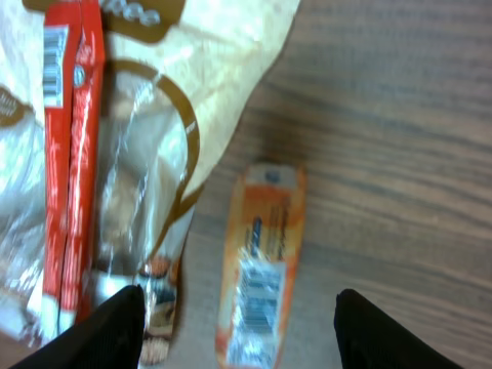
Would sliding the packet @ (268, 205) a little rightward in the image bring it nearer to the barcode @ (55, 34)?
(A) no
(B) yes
(A) no
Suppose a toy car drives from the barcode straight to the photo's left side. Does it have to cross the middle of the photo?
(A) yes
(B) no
(B) no
